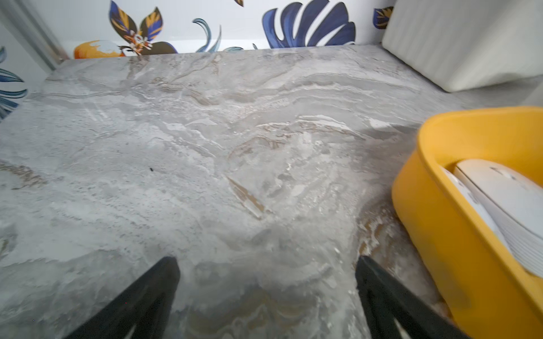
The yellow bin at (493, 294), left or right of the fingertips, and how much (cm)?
Compared with the fingertips, the yellow bin at (493, 294) sits off to the side by 11.5 cm right.
